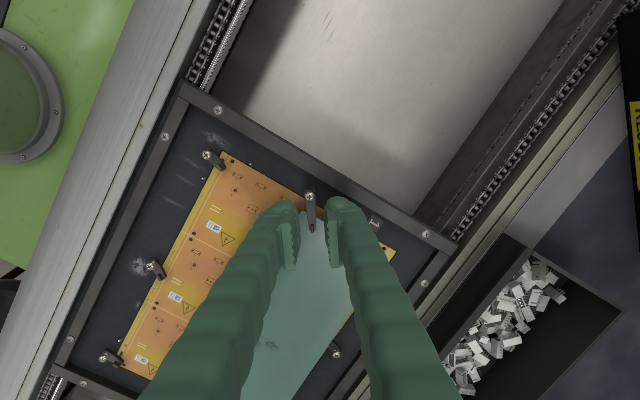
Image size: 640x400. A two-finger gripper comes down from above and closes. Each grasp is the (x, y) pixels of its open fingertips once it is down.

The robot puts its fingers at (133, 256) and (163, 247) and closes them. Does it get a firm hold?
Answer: No

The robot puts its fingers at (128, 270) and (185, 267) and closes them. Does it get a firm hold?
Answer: Yes

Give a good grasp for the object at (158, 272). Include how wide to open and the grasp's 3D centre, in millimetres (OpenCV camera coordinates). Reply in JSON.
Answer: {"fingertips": [[141, 274], [172, 262]], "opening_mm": 31, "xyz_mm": [-142, 60, 277]}

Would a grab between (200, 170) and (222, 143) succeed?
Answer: Yes

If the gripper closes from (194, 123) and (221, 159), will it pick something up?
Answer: No

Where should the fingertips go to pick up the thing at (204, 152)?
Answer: [[194, 142], [233, 178]]

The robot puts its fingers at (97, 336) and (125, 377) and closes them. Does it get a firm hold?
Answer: Yes

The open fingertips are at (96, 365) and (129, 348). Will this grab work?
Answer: Yes

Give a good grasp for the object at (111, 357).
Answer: [[101, 366], [123, 348]]

